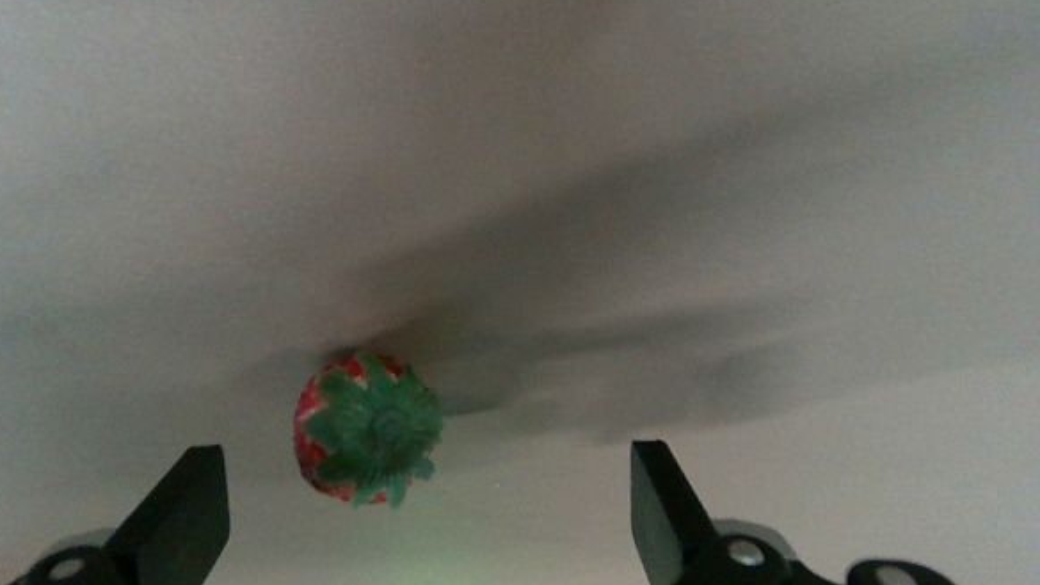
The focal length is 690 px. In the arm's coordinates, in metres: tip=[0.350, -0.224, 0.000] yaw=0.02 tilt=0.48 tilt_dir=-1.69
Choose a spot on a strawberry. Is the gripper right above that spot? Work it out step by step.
Strawberry: at (367, 420)
Going straight down, the gripper lands at: (430, 455)
Gap right in the image ≈ -0.013 m
Gap up in the image ≈ 0.019 m
Image right, in the arm's axes = (cos(yaw), sin(yaw)) = (cos(0.02), sin(0.02)) = (1.000, 0.020)
Image up, in the arm's axes = (-sin(yaw), cos(yaw)) = (-0.020, 1.000)
Move = gap right × image right + gap up × image up = -0.013 × (1.000, 0.020) + 0.019 × (-0.020, 1.000) = (-0.013, 0.019) m
New position = tip + move = (0.350, -0.224) + (-0.013, 0.019) = (0.337, -0.205) m
Length of the move = √((-0.013)² + 0.019²) = 0.023 m
Lined up (within 0.02 m)? 0.023 ≥ 0.02, so no
